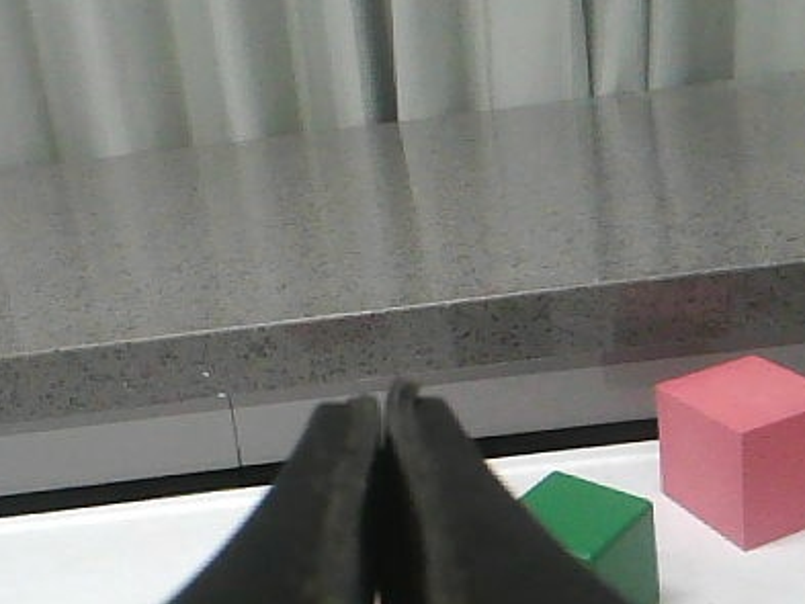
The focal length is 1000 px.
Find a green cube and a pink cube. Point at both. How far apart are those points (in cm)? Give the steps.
Green cube: at (597, 523), depth ≈ 40.8 cm
Pink cube: at (752, 433), depth ≈ 44.4 cm
Difference in the image plane ≈ 8.2 cm
Depth difference = 44.4 - 40.8 = 3.6 cm
Distance = √(difference in the image plane² + depth difference²) = √(8.2² + 3.6²) = 9.0 cm
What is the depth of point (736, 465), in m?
0.449
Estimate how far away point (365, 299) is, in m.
0.561
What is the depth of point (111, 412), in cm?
56.2
